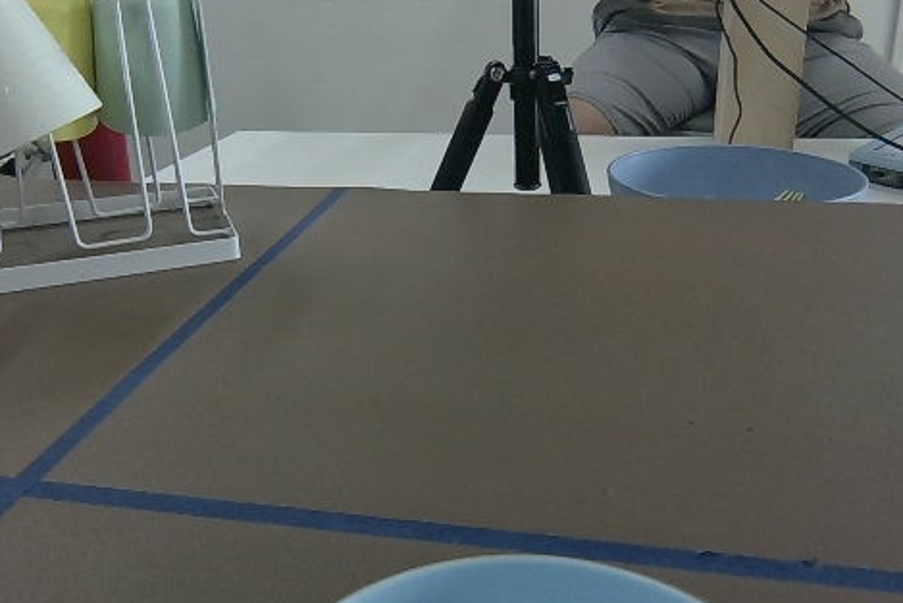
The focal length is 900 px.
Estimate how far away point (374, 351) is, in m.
0.418
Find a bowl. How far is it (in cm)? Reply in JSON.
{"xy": [696, 172], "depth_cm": 79.6}
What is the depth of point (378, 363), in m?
0.407
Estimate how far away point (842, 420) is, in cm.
34.7
